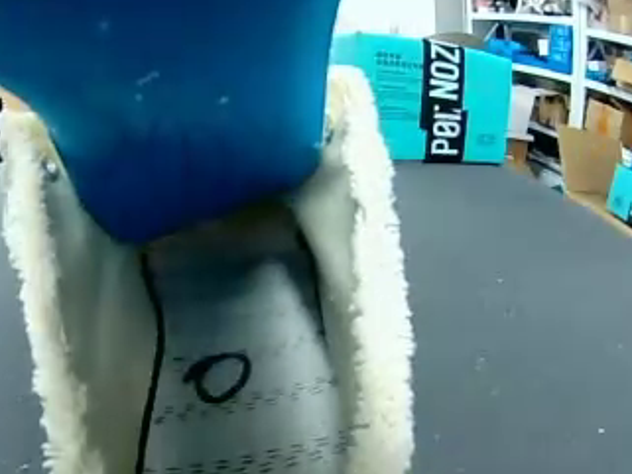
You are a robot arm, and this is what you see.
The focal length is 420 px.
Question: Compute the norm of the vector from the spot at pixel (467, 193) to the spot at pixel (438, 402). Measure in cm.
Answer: 27.8 centimetres

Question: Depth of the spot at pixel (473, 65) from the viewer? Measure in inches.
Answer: 17.5 inches

